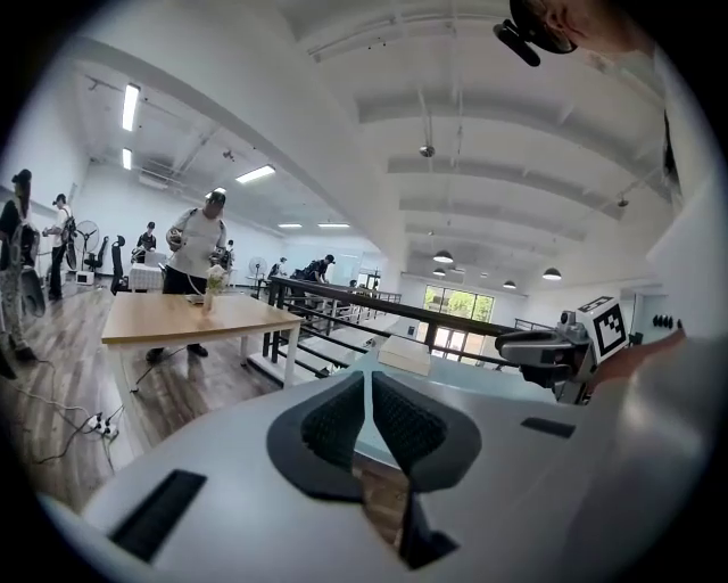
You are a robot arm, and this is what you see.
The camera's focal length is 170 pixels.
How far into the scene is the spot at pixel (464, 256), counting from the camera?
(1) 29.4 feet
(2) 11.8 feet
(3) 46.4 feet
(4) 18.6 feet
4
Farther one, the spot at pixel (479, 285) or the spot at pixel (280, 313)?
(1) the spot at pixel (479, 285)
(2) the spot at pixel (280, 313)
1
Camera-wise, the spot at pixel (272, 356) or the spot at pixel (355, 333), which is closer?
(1) the spot at pixel (355, 333)
(2) the spot at pixel (272, 356)
2
